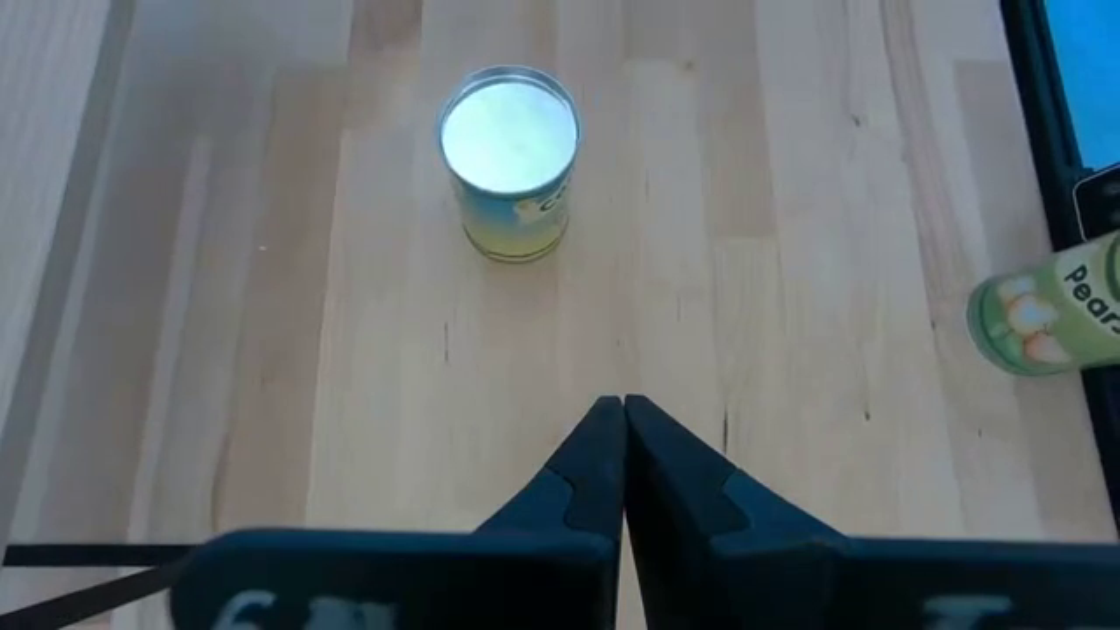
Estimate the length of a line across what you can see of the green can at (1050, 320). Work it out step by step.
Actual size ≈ 6.3 cm
Edges: (1041, 264), (1058, 371)
Size in pixels = √((1058 − 1041)² + (371 − 264)²) = 108 px
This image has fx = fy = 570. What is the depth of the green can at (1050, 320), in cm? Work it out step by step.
Distance from the camera = focal length × actual size ÷ size in pixels = 570 × 6.3 ÷ 108 = 33.2 cm
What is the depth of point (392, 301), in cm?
34.3
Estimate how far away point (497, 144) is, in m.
0.268
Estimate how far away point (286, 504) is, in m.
0.313
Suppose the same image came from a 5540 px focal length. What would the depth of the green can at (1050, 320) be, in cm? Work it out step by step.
Distance from the camera = focal length × actual size ÷ size in pixels = 5540 × 6.3 ÷ 108 = 323.2 cm
